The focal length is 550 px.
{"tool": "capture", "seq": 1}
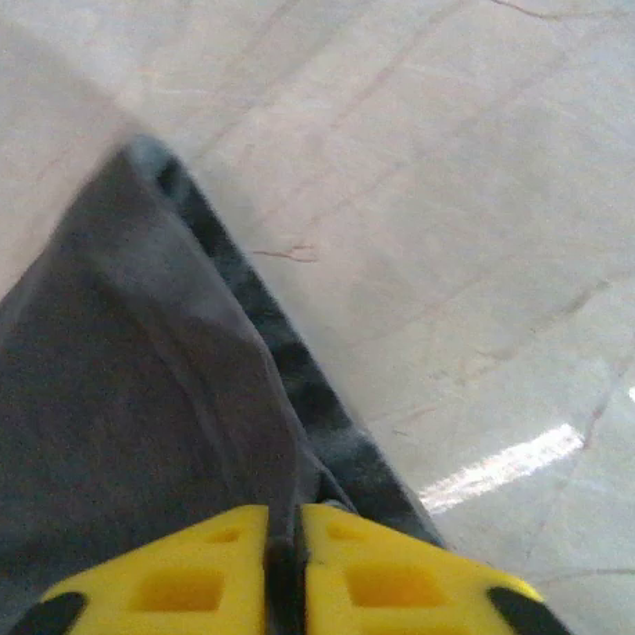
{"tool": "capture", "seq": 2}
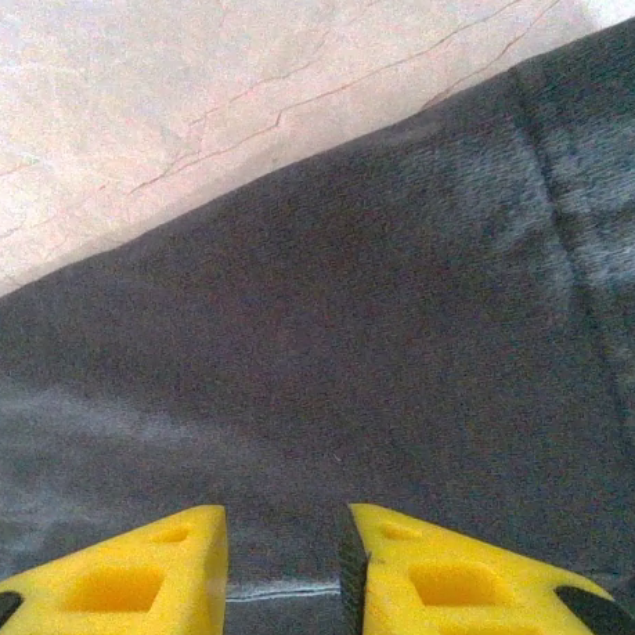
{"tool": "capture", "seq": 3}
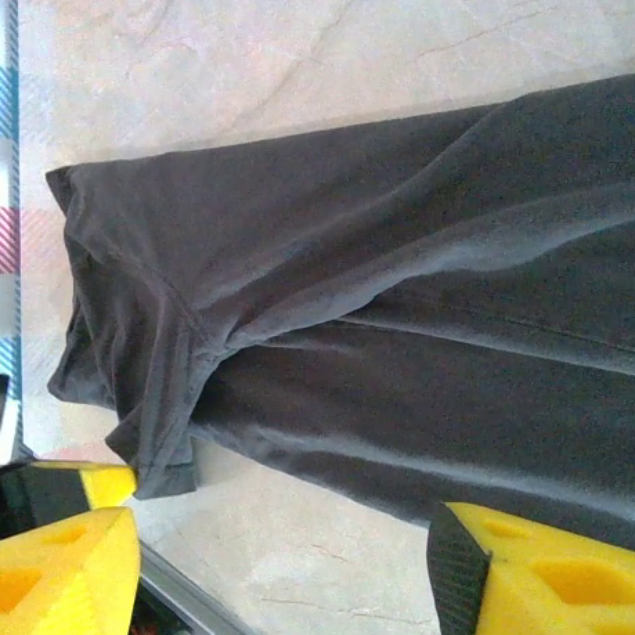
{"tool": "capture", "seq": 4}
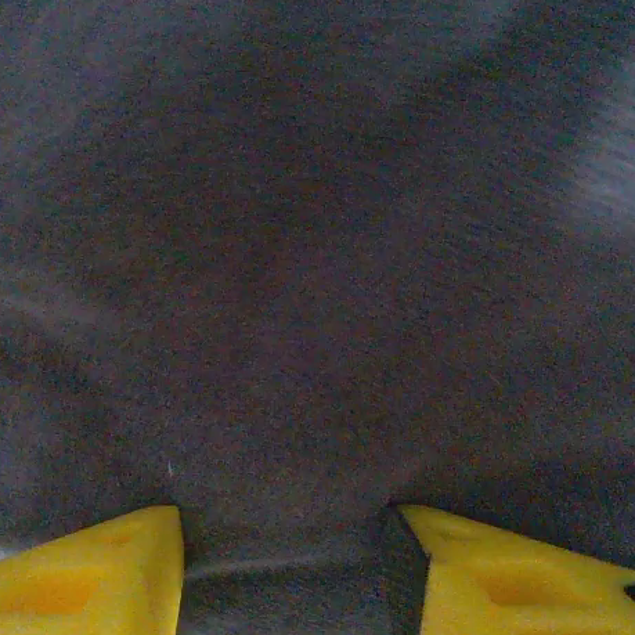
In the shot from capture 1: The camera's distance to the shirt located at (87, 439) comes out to 6.8 inches.
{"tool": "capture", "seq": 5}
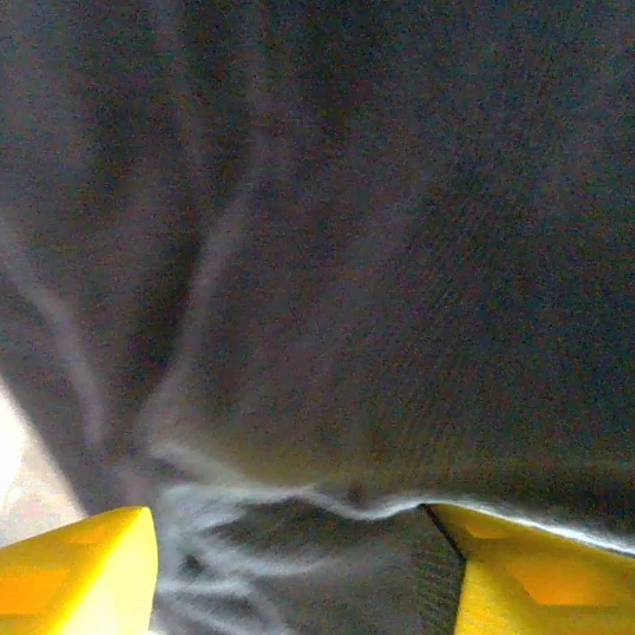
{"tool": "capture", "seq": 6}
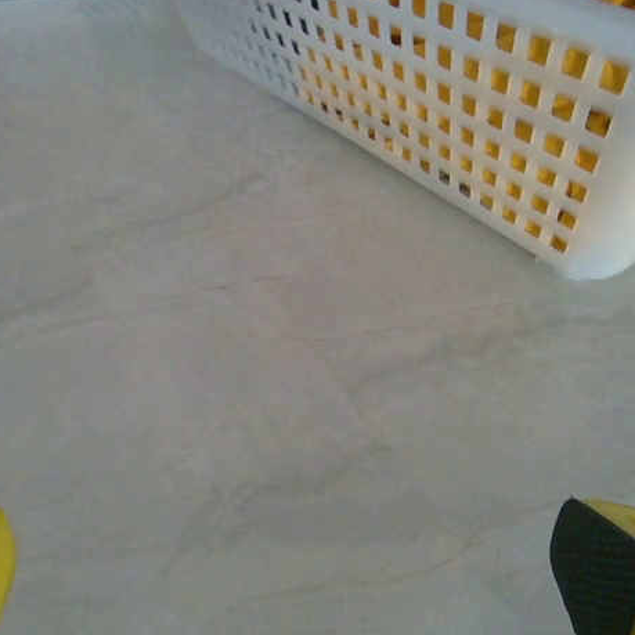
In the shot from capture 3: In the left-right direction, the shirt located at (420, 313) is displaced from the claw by 2.8 inches to the right.
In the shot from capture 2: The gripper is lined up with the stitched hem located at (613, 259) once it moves 2.9 inches to the right and 1.3 inches up.
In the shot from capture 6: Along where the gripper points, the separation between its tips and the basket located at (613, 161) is 3.4 inches.
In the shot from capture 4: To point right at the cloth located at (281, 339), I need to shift 0.0 inches to the left and 1.5 inches up.
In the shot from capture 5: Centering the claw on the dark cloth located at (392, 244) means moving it 0.7 inches to the right and 1.8 inches up.
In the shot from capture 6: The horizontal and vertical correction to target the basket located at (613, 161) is 3.6 inches to the right and 1.9 inches up.
